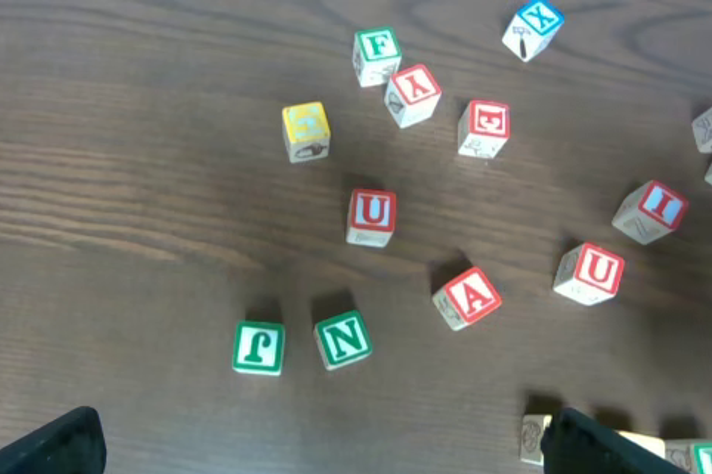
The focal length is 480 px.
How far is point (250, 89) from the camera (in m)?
0.391
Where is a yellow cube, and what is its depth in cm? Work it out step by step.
Pixel: (303, 132)
Opposite edges: (301, 103), (311, 160)
Apparent span = √((311 − 301)² + (160 − 103)²) = 58 px
Actual span ≈ 4.2 cm
Depth = focal length × actual span ÷ apparent span = 480 × 4.2 ÷ 58 = 34.8 cm
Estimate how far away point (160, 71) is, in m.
0.393
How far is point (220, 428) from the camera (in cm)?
31.4
